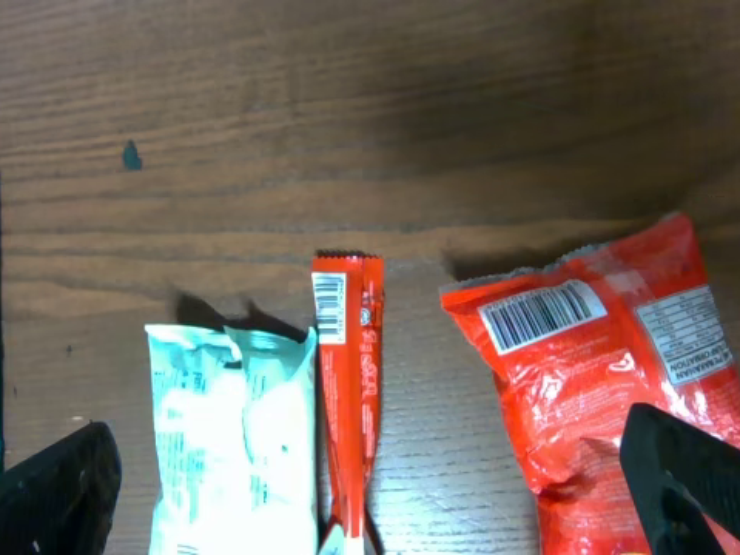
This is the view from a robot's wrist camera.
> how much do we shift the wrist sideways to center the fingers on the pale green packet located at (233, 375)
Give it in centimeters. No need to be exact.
left: 5 cm
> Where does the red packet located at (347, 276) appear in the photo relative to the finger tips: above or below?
above
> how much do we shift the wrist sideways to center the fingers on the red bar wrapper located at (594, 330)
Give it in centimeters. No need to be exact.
right: 9 cm
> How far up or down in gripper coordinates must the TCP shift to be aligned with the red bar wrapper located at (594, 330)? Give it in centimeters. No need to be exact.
down: 3 cm
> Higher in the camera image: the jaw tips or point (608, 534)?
the jaw tips
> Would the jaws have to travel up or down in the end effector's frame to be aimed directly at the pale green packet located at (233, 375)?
down
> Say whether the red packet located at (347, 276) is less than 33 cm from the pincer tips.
yes
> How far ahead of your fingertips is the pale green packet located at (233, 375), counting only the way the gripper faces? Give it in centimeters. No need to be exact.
about 11 cm
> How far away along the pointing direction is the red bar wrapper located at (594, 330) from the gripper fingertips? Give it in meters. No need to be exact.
about 0.09 m
